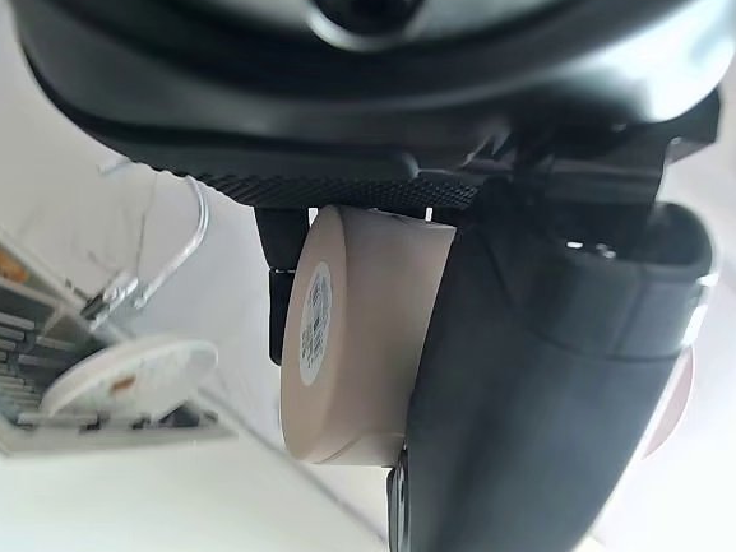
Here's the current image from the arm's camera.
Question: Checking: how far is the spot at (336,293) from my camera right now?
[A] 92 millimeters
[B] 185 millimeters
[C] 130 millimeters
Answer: [A] 92 millimeters

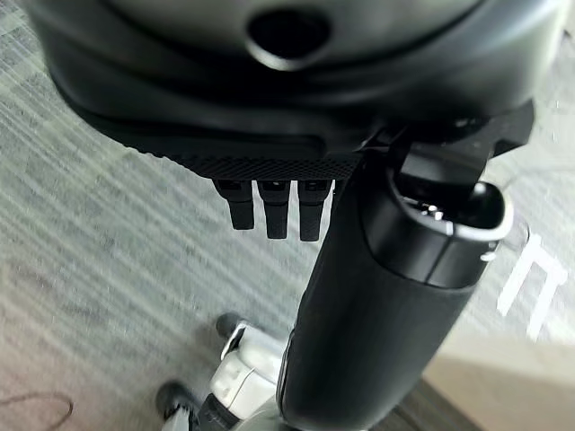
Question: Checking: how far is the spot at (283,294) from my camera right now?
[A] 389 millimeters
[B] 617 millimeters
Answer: [B] 617 millimeters

